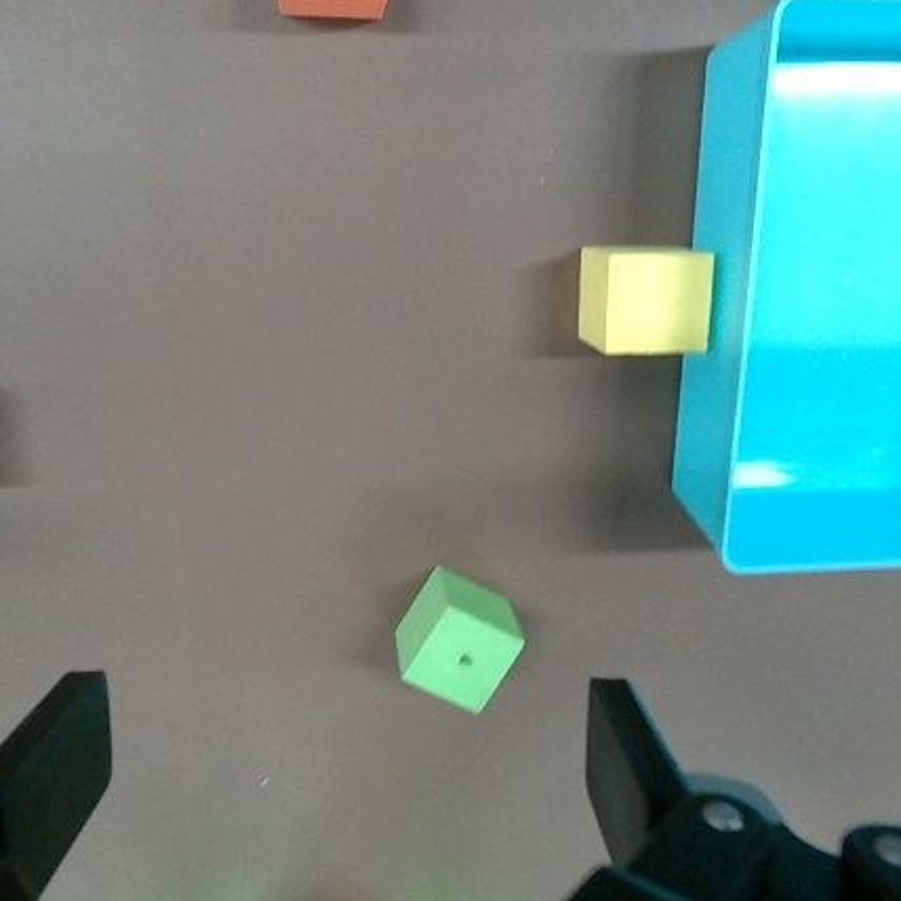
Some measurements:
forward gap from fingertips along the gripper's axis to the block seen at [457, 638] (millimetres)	340
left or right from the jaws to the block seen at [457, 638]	right
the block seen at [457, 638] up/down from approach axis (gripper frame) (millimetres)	133 down
